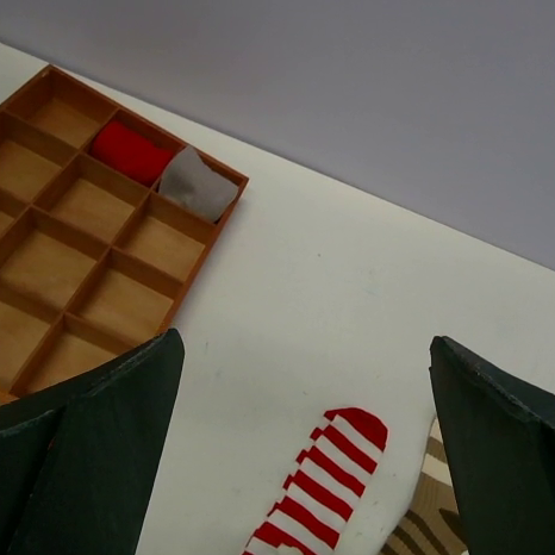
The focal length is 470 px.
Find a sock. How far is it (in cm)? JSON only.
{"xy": [297, 538], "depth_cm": 46.6}
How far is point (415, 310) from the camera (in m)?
0.681
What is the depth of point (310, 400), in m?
0.550
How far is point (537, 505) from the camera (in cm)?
7.5
